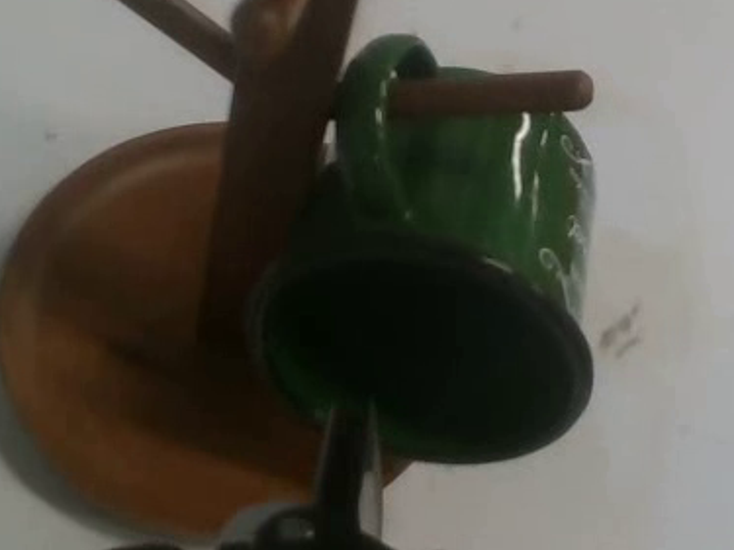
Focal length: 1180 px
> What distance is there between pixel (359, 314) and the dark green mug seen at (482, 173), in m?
approximately 0.068 m
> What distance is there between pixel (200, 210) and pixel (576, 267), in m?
approximately 0.147 m
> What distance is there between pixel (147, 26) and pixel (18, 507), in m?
approximately 0.192 m
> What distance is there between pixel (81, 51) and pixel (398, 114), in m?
approximately 0.208 m
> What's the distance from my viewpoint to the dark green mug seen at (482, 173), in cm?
approximately 29.0 cm
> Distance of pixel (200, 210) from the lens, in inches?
approximately 15.6 in
